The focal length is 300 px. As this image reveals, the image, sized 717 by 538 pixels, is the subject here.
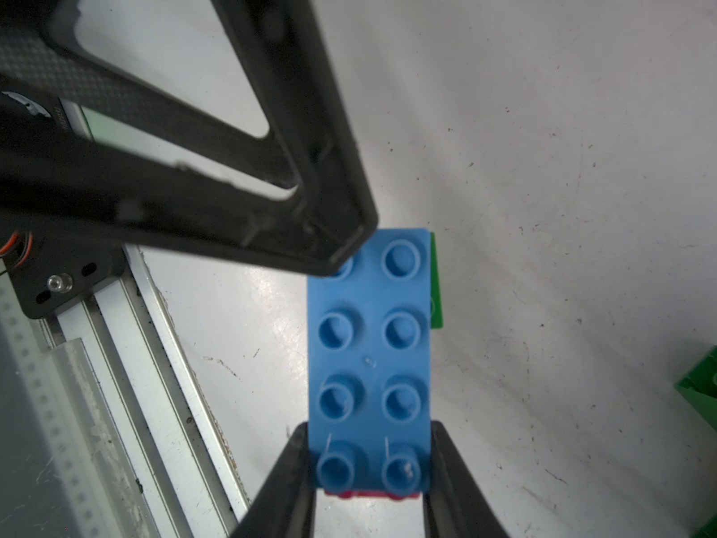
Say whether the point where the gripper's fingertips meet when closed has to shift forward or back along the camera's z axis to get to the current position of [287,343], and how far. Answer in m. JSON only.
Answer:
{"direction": "forward", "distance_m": 0.092}

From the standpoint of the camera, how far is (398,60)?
0.618 feet

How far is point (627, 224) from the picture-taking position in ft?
0.548

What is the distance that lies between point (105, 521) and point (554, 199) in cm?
33.0

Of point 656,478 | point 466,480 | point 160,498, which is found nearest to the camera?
point 466,480

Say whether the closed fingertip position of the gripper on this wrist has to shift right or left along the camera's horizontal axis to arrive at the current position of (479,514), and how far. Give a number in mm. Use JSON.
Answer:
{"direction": "right", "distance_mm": 20}

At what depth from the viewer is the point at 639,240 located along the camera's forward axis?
16.6 cm

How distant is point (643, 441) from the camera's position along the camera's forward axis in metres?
0.159

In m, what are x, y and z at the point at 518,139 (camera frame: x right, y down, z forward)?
(0.096, -0.072, 0.177)

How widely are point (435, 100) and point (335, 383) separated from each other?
0.173m

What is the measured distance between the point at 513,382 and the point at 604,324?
6.0cm

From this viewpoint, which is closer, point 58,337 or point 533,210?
point 533,210

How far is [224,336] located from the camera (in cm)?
19.2

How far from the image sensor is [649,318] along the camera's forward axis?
0.534 ft

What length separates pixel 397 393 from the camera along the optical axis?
0.076 metres

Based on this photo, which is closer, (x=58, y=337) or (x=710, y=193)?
(x=710, y=193)

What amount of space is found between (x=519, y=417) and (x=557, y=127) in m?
0.160

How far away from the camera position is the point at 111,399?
0.200 m

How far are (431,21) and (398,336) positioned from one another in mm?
199

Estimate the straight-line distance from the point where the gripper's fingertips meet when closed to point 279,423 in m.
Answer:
0.109

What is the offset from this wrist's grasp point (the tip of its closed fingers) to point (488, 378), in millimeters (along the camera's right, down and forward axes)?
(71, 8, 75)

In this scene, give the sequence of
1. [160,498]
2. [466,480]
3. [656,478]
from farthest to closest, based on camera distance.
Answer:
[160,498] → [656,478] → [466,480]

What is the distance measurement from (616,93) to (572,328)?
5.22 inches

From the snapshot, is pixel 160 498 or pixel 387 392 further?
pixel 160 498

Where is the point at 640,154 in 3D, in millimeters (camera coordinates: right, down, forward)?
(164, -62, 169)

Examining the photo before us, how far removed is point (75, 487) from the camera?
196 mm

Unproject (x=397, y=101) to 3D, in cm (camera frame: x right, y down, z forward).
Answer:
(2.4, -9.7, 18.7)
